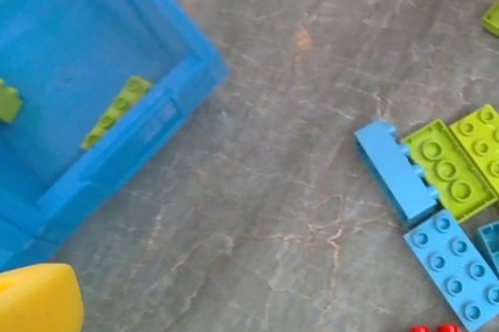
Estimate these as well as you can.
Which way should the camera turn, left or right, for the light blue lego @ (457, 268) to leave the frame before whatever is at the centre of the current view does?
left
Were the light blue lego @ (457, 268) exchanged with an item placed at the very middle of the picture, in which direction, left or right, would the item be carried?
right
